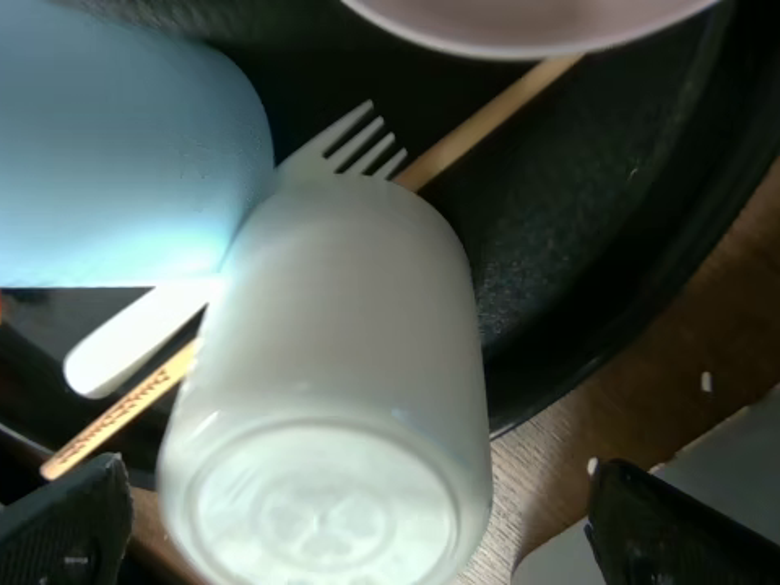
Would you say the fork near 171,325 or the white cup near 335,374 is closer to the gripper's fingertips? the white cup
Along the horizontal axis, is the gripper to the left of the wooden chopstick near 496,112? yes
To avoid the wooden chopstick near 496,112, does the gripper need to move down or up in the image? down
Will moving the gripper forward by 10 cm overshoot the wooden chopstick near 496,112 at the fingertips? yes
